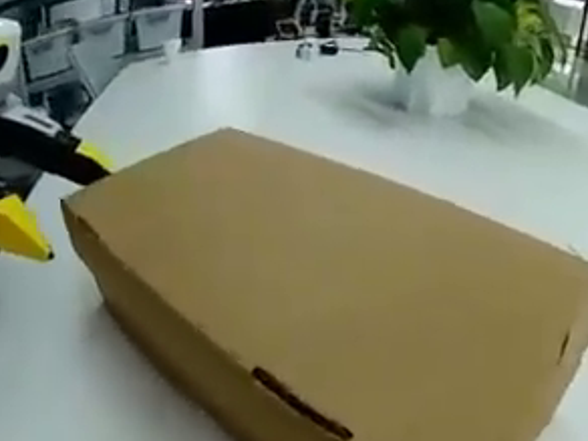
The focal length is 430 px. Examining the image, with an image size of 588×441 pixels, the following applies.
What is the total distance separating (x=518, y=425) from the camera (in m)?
0.102

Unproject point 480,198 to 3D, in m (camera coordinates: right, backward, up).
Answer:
(0.198, -0.426, 0.028)

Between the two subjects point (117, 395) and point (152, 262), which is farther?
point (117, 395)

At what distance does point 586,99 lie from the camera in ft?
12.423

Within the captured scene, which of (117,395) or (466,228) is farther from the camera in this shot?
(117,395)

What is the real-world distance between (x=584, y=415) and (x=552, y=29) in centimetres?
61.6

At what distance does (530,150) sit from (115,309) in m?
0.581

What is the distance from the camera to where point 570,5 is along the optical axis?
4442mm

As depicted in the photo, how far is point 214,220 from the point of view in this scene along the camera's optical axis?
0.220 metres

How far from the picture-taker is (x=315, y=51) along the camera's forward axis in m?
1.265

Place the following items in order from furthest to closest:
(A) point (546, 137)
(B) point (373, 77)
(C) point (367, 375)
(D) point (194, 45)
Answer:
(D) point (194, 45) → (B) point (373, 77) → (A) point (546, 137) → (C) point (367, 375)

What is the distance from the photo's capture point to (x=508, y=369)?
0.399 ft

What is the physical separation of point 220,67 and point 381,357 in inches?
47.54

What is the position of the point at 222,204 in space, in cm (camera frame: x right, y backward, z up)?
(-4.0, -23.5, 1.0)

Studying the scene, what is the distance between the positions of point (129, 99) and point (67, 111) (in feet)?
5.977

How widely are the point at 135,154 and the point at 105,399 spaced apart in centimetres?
43.4

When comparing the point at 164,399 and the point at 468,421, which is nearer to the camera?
the point at 468,421

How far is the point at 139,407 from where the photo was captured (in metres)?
0.227

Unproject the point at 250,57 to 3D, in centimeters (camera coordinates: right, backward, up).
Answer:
(-16.3, -134.0, 54.1)

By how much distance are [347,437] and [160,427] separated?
5.99 inches

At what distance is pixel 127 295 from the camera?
0.216m

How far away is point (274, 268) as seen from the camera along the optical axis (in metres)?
0.183

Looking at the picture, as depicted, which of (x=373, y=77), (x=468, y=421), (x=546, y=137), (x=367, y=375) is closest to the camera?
(x=468, y=421)
